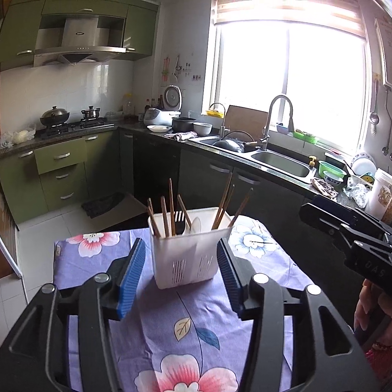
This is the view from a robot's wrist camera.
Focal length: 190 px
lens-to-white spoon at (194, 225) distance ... 33.5 cm
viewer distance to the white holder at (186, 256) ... 31.2 cm
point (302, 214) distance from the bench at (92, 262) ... 43.4 cm
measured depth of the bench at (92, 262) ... 37.2 cm
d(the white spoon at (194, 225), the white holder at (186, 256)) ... 5.9 cm
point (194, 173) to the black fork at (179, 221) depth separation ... 83.0 cm
